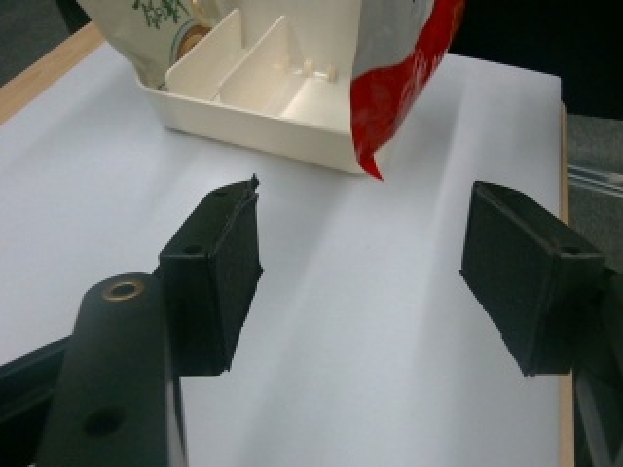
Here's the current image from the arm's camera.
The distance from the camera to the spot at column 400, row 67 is 17.6 centimeters.
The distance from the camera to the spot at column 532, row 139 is 38.8 centimeters.
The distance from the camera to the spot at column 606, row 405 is 6.6 centimeters.
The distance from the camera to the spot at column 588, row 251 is 7.3 centimeters.
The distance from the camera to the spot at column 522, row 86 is 43.5 centimeters.
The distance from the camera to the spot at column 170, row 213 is 34.4 centimeters.
